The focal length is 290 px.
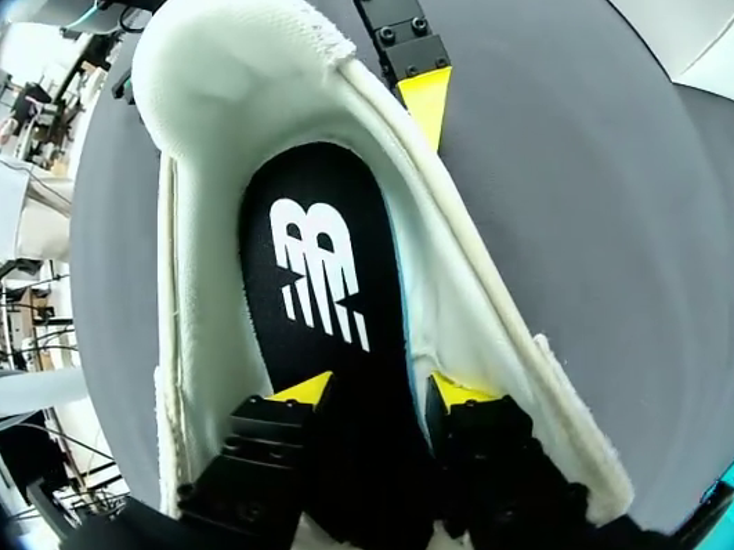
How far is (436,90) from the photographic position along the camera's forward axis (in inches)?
3.27

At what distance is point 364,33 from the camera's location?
0.143 meters

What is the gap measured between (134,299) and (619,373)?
33.4 centimetres

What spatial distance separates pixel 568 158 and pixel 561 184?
17 mm

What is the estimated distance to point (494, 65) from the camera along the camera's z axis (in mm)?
124

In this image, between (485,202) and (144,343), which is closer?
(485,202)

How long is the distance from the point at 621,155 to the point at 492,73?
3.51 inches

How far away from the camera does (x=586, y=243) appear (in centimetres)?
11.3

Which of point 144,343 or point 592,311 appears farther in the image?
point 144,343

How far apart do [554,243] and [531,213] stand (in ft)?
0.062

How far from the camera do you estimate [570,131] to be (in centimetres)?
11.5

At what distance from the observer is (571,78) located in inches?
4.44

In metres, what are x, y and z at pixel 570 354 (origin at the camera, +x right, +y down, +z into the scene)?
(0.099, 0.040, 0.113)

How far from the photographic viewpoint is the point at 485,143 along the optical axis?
0.412 ft

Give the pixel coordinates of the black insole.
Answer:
(322, 274)

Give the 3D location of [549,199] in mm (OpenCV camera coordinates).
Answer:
(89, -37, 118)

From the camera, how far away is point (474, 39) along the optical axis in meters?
0.127
